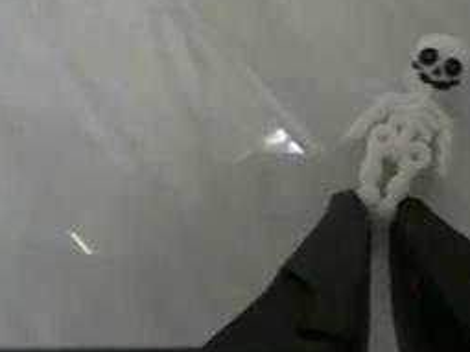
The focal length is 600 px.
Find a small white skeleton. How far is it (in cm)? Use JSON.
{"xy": [404, 122], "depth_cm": 10.7}
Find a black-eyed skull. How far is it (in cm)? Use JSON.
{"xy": [441, 52], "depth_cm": 11.1}
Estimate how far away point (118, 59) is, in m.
0.10
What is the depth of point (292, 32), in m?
0.11
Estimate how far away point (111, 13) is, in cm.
10.6
